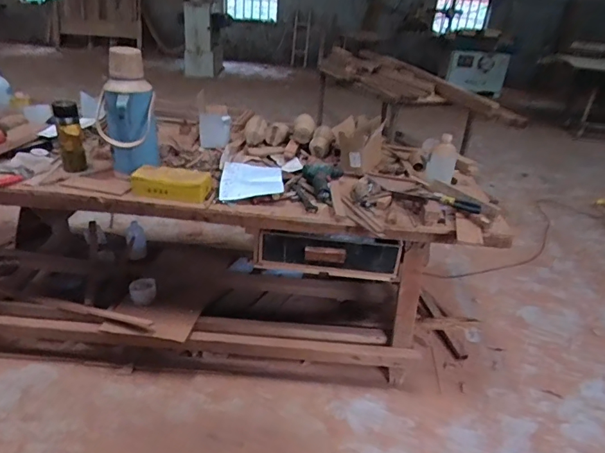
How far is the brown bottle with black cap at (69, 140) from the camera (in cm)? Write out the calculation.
Endpoints: (62, 100), (76, 172)
Physical size ≈ 25.7 cm
Size in the image = √((76 − 62)² + (172 − 100)²) = 73 px
Focal length ≈ 440 px
Depth = focal length × physical size ÷ size in the image = 440 × 25.7 ÷ 73 = 154.9 cm
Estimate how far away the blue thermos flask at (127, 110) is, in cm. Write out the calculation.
Endpoints: (118, 46), (130, 174)
Physical size ≈ 43.7 cm
Size in the image = √((130 − 118)² + (174 − 46)²) = 129 px
Depth = focal length × physical size ÷ size in the image = 440 × 43.7 ÷ 129 = 149.1 cm
